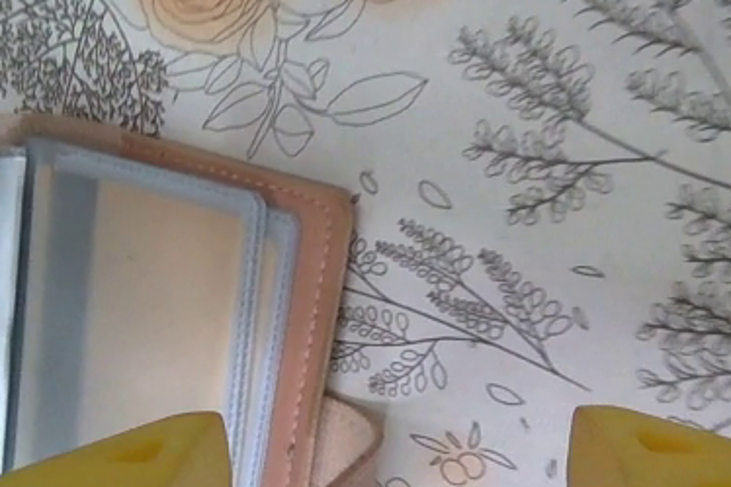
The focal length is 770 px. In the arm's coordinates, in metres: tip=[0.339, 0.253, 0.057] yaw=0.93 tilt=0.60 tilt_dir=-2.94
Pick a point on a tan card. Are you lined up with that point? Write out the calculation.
Tan card: pixel (133, 284)
Spot straight below the gripper: (512, 348)
Offset right in the image ≈ -0.078 m
Offset up in the image ≈ 0.006 m
Image right, in the arm's axes = (cos(yaw), sin(yaw)) = (cos(0.93), sin(0.93)) = (0.598, 0.802)
Image up, in the arm's axes = (-sin(yaw), cos(yaw)) = (-0.802, 0.598)
Move = offset right × image right + offset up × image up = -0.078 × (0.598, 0.802) + 0.006 × (-0.802, 0.598) = (-0.051, -0.059) m
Target = tip + move = (0.339, 0.253) + (-0.051, -0.059) = (0.288, 0.194) m
Length of the move = √((-0.051)² + (-0.059)²) = 0.078 m
Lined up (within 0.02 m)? 0.078 ≥ 0.02, so no
